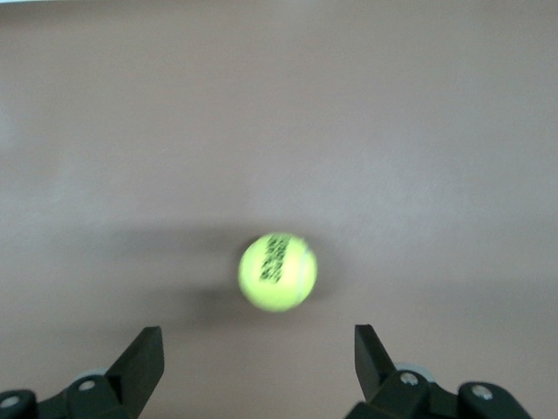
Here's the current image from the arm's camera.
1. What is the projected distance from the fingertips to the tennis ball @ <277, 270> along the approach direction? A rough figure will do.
roughly 0.12 m
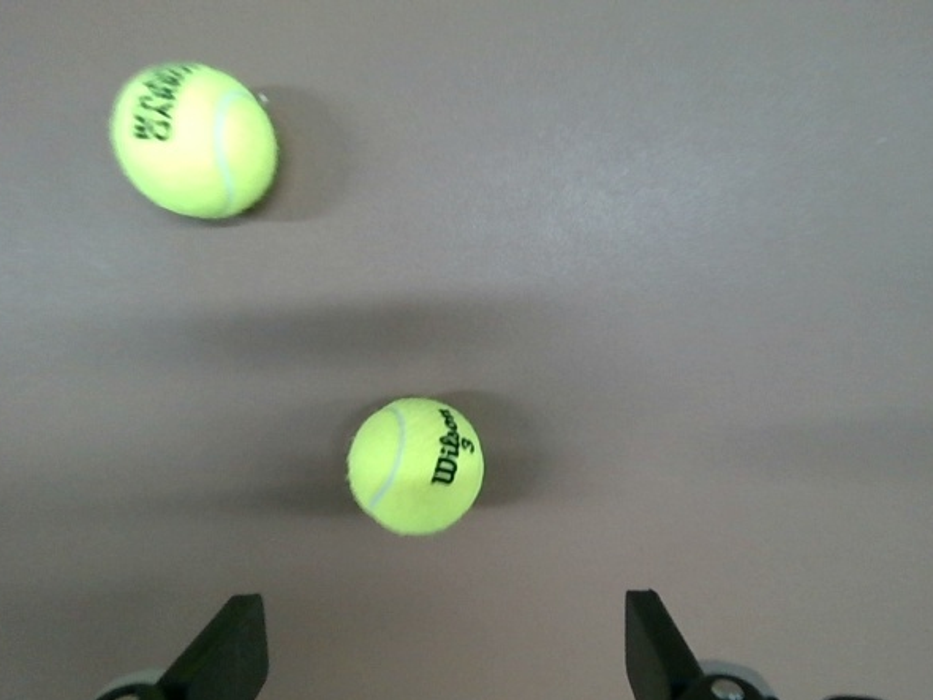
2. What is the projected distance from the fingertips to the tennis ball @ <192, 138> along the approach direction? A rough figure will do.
roughly 0.11 m
